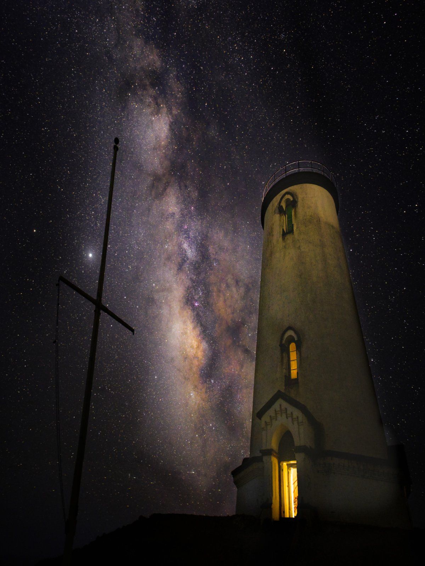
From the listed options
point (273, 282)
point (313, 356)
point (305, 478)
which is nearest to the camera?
point (305, 478)

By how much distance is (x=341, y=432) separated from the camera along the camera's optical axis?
534 inches

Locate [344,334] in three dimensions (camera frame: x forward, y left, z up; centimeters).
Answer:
(1566, -526, -206)

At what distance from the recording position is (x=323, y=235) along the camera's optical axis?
1830 centimetres

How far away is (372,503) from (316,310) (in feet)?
22.9

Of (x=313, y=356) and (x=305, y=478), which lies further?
(x=313, y=356)

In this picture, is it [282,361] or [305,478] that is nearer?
[305,478]

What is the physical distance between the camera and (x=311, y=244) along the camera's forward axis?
1783cm

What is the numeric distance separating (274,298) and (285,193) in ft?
19.3

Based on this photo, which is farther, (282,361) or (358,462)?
(282,361)

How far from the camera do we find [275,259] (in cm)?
1877

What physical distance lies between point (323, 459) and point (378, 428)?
2797mm

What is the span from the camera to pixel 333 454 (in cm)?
1299

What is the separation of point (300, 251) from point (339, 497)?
9.82m

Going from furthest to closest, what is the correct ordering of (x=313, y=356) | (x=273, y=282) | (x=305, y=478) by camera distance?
(x=273, y=282)
(x=313, y=356)
(x=305, y=478)

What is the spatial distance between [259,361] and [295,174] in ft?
32.2

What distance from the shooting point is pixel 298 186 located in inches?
787

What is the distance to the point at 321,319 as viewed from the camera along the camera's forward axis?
15820 mm

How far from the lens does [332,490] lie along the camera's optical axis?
1263 cm

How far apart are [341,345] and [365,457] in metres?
4.04

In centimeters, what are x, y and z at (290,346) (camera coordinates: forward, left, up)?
(1620, -325, -264)

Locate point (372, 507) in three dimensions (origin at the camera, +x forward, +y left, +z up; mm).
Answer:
(12656, -5156, -7273)

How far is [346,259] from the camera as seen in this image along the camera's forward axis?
18688 millimetres
